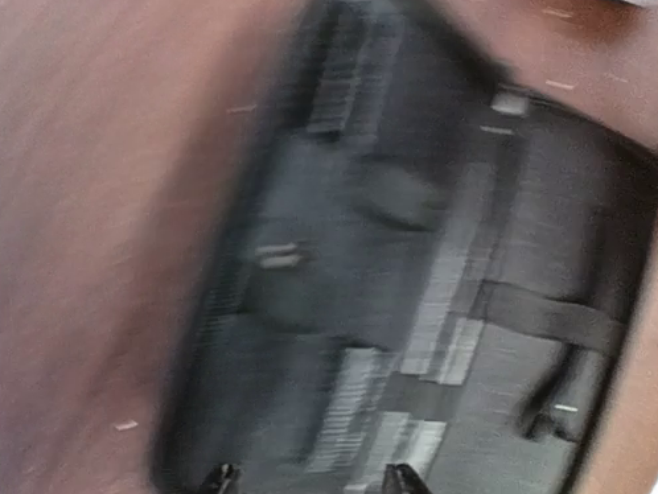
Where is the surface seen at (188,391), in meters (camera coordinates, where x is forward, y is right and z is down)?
(0.170, -0.058, 0.060)

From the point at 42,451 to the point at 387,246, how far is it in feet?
0.67

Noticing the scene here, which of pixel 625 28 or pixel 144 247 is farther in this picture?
pixel 625 28

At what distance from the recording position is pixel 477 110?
0.641ft

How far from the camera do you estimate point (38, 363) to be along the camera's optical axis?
0.18 meters

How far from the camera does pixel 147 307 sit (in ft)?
0.62

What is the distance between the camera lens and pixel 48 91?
0.20 m

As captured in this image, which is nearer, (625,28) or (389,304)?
(389,304)

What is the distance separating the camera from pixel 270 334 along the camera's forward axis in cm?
17.6

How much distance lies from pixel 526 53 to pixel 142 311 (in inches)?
9.26

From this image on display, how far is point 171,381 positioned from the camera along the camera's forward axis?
188mm

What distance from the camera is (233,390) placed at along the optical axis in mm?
174

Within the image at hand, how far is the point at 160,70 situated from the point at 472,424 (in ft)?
0.75

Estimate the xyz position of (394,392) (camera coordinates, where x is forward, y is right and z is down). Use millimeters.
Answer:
(189, 29, 65)

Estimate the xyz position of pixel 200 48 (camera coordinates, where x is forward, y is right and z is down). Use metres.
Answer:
(0.201, -0.063, -0.100)

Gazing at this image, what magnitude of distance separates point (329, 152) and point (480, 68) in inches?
3.57

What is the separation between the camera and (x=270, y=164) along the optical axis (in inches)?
6.89

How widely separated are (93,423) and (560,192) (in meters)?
0.26

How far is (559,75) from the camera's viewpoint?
209mm

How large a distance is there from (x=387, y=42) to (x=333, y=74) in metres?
0.03
